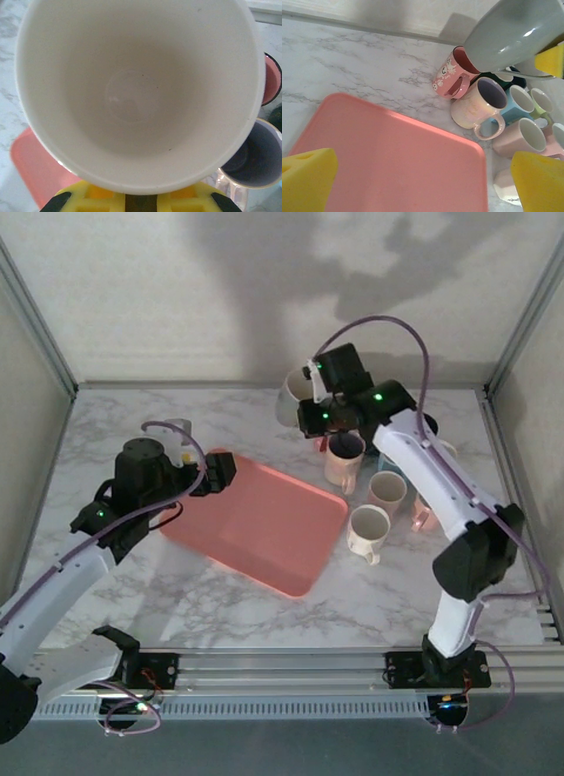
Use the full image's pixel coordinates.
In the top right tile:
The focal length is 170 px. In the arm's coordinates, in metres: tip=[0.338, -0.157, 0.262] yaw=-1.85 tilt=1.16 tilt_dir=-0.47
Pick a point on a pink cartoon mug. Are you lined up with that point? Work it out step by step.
Pink cartoon mug: at (451, 75)
Where the gripper would land if it went straight down: (363, 200)
Gap right in the image ≈ 0.139 m
Gap up in the image ≈ 0.262 m
Image right, in the arm's axes = (cos(yaw), sin(yaw)) = (cos(-1.85), sin(-1.85)) = (-0.276, -0.961)
Image up, in the arm's axes = (-sin(yaw), cos(yaw)) = (0.961, -0.276)
Move = gap right × image right + gap up × image up = 0.139 × (-0.276, -0.961) + 0.262 × (0.961, -0.276) = (0.213, -0.206) m
Target = tip + move = (0.338, -0.157) + (0.213, -0.206) = (0.551, -0.363) m
Distance to move = √(0.213² + (-0.206)²) = 0.296 m
Lined up (within 0.02 m)? 0.296 ≥ 0.02, so no
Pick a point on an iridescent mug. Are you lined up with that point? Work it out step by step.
Iridescent mug: at (480, 106)
Where the gripper would land if it went straight down: (363, 200)
Gap right in the image ≈ 0.196 m
Gap up in the image ≈ 0.181 m
Image right, in the arm's axes = (cos(yaw), sin(yaw)) = (cos(-1.85), sin(-1.85)) = (-0.276, -0.961)
Image up, in the arm's axes = (-sin(yaw), cos(yaw)) = (0.961, -0.276)
Move = gap right × image right + gap up × image up = 0.196 × (-0.276, -0.961) + 0.181 × (0.961, -0.276) = (0.120, -0.238) m
Target = tip + move = (0.338, -0.157) + (0.120, -0.238) = (0.458, -0.395) m
Distance to move = √(0.120² + (-0.238)²) = 0.267 m
Lined up (within 0.02 m)? 0.267 ≥ 0.02, so no
